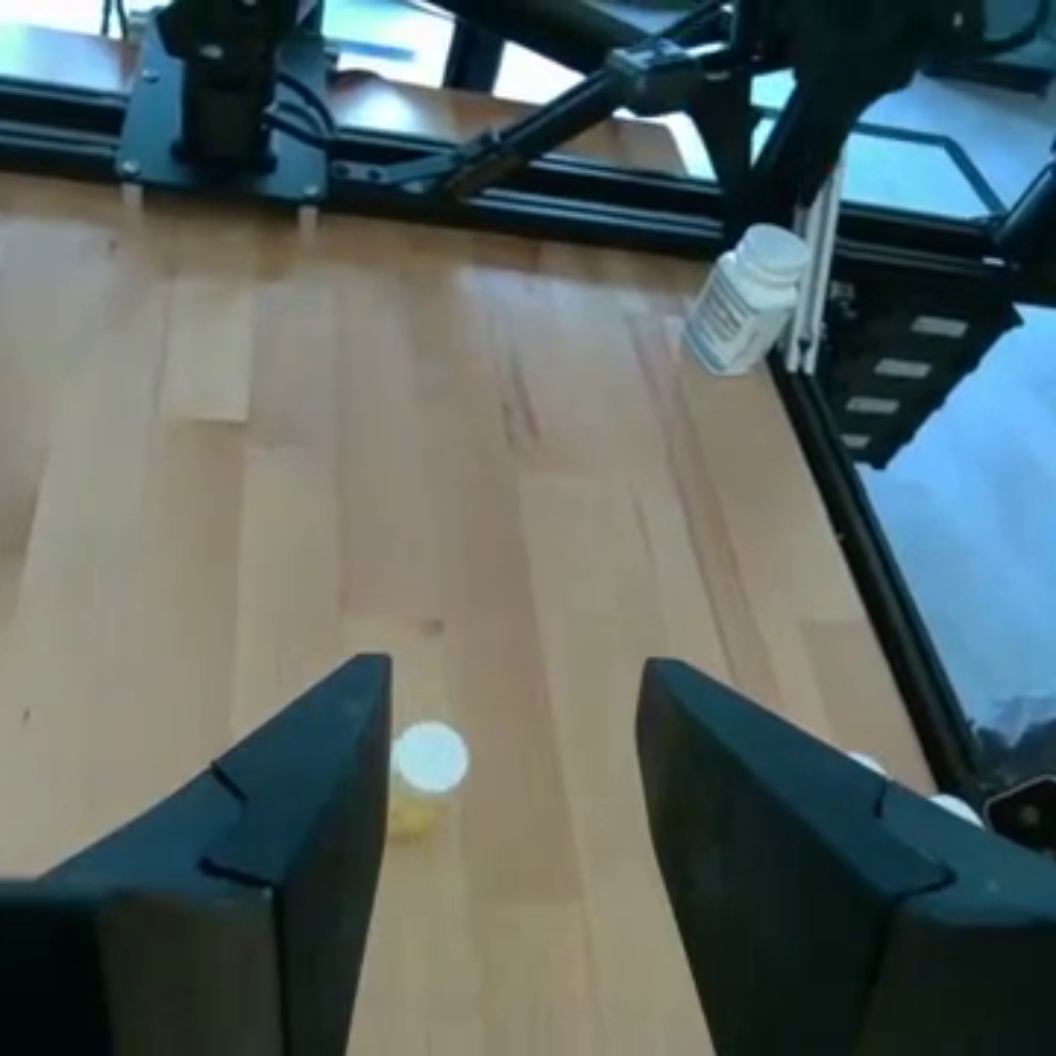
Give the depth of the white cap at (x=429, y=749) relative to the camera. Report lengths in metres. The camera is 0.345 metres from the white cap at (x=429, y=749).
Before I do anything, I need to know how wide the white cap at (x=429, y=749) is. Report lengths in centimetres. 2.7 centimetres or so.
